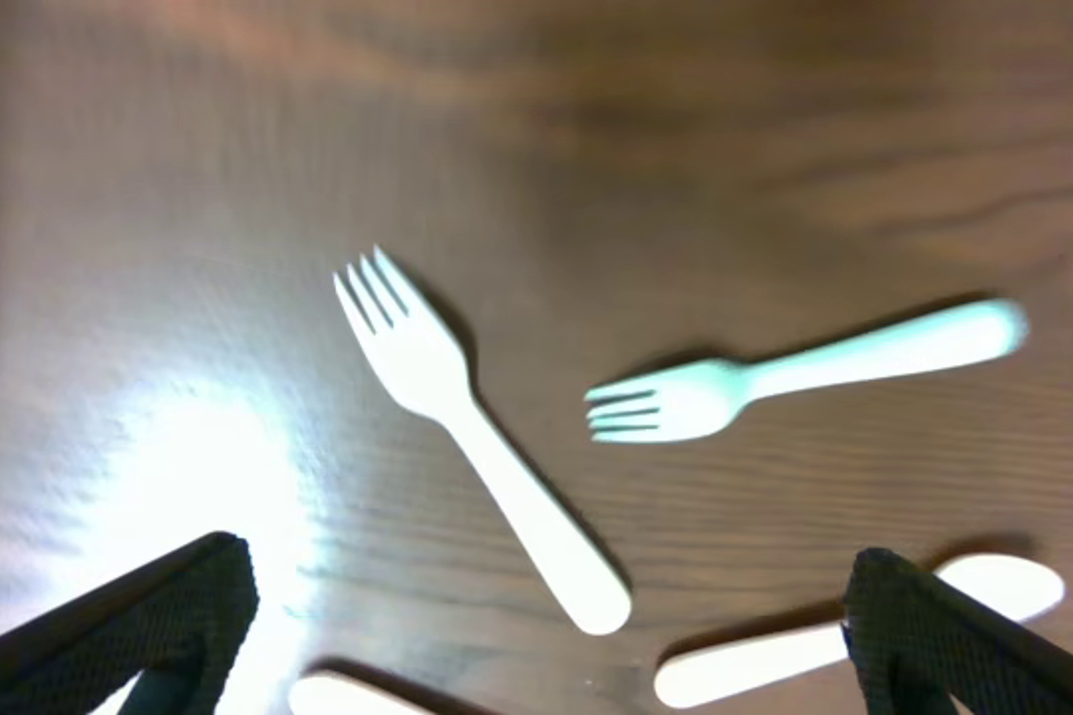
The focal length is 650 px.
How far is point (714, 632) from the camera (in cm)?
25.2
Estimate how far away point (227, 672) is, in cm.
9.0
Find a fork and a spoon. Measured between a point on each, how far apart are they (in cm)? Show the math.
Fork: pixel (406, 340), depth ≈ 21.1 cm
Spoon: pixel (1012, 584), depth ≈ 26.1 cm
Offset in the image plane ≈ 25.6 cm
Depth offset = 26.1 - 21.1 = 5.0 cm
Straight-line distance = √(offset in the image plane² + depth offset²) = √(25.6² + 5.0²) = 26.1 cm
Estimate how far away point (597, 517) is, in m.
0.24
